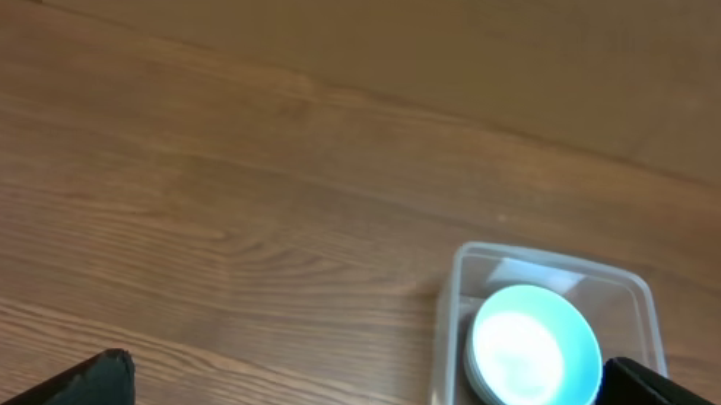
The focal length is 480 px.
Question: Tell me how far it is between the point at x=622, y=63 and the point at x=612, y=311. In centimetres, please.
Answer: About 27.0 centimetres, straight-line.

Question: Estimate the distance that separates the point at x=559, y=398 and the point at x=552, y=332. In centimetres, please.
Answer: Straight line: 5.9 centimetres.

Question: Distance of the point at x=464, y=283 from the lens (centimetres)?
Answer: About 47.2 centimetres.

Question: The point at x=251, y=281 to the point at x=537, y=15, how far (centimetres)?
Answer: It comes to 40.4 centimetres.

